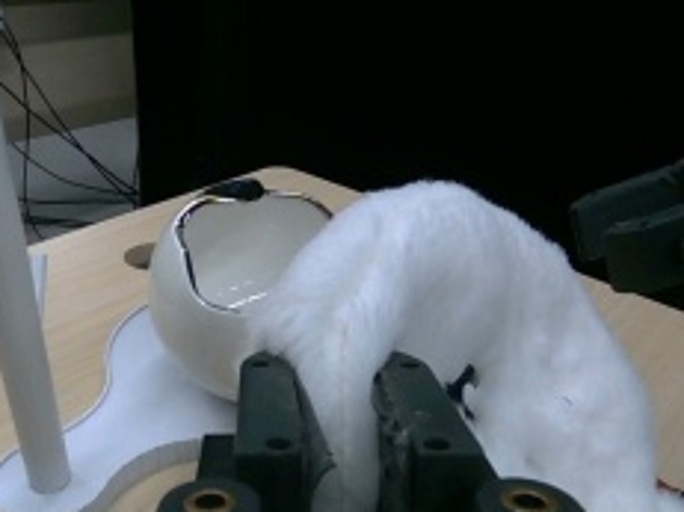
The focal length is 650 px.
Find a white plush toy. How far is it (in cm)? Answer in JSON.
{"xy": [427, 279], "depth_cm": 14.1}
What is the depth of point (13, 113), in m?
1.595
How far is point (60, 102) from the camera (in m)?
1.675
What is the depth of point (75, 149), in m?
1.760
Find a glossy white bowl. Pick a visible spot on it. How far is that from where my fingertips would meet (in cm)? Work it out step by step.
Where the fingertips would meet: at (332, 397), depth ≈ 11.4 cm
Glossy white bowl: at (232, 241), depth ≈ 33.8 cm
Ahead = object depth − fingertip depth = 33.8 − 11.4 = 22.4 cm
Right of the fingertips ≈ -3.3 cm
Down from the fingertips ≈ -6.7 cm
Straight-line distance = √(ahead² + right² + down²) = √(22.4² + (-3.3)² + (-6.7)²) = 23.6 cm
